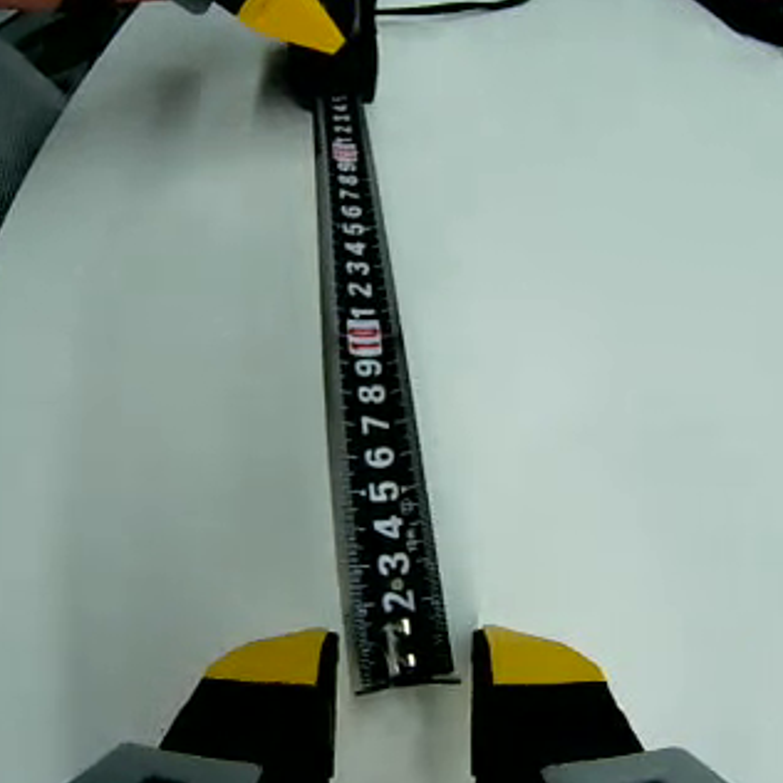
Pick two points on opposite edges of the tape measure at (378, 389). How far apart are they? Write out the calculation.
Real size ≈ 2.5 cm
Edges: (328, 396), (409, 385)
Size in the image = √((409 − 328)² + (396 − 385)²) = 82 px
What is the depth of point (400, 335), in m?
0.166
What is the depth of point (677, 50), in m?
0.291
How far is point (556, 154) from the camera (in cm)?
22.4
